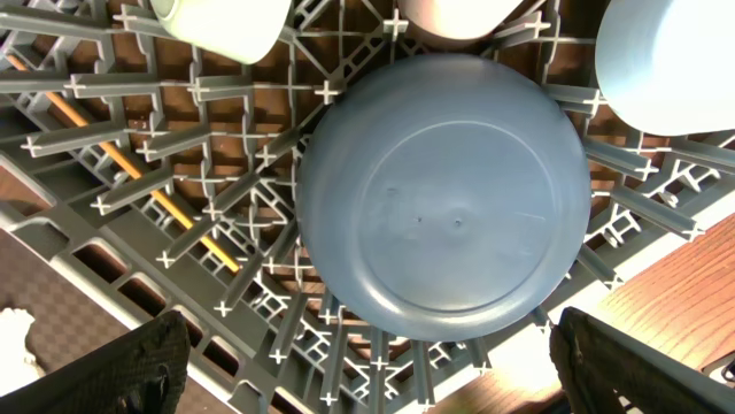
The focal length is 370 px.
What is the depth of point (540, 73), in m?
0.271
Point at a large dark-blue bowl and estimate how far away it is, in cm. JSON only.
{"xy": [446, 207], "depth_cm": 21.6}
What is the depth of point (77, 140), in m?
0.265
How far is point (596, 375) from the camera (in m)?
0.080
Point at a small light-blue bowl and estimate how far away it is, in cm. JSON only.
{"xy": [667, 58], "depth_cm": 19.4}
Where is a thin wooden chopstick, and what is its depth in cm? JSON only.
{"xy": [173, 208], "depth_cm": 31.8}
